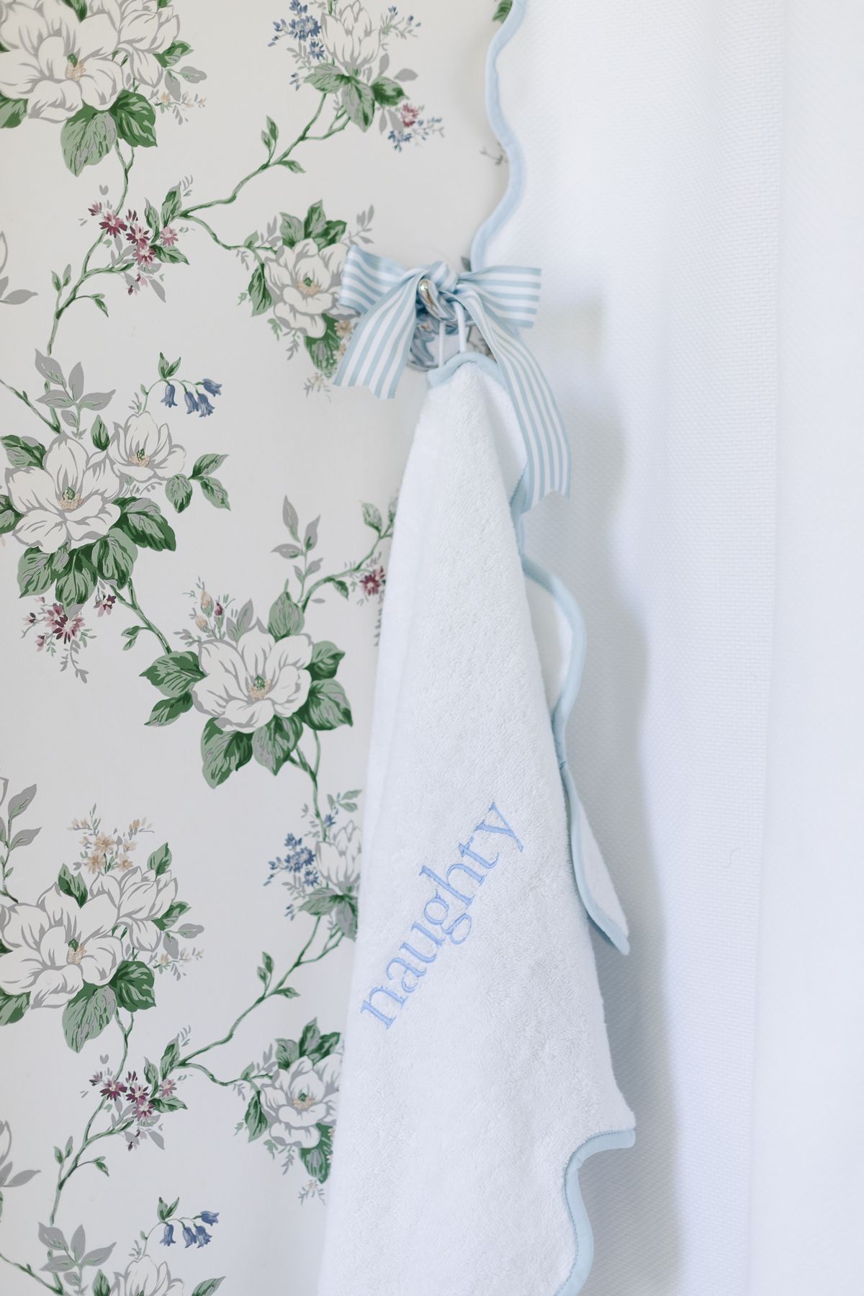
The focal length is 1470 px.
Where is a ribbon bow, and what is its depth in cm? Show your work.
Position in the image: (443, 306)
Opposite edges: (348, 257), (567, 443)
Span in the image = √((567 - 348)² + (443 - 257)²) = 287 px
Physical span ≈ 12.1 cm
Depth = focal length × physical span / span in the image = 1470 × 12.1 / 287 = 62.0 cm
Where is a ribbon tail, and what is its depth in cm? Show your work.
Position in the image: (528, 402)
Opposite edges: (470, 285), (564, 492)
Span in the image = √((564 - 470)² + (492 - 285)²) = 227 px
Physical span ≈ 9.4 cm
Depth = focal length × physical span / span in the image = 1470 × 9.4 / 227 = 60.9 cm
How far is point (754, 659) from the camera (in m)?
0.610
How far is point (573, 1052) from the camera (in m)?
0.583
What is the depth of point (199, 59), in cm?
61.4
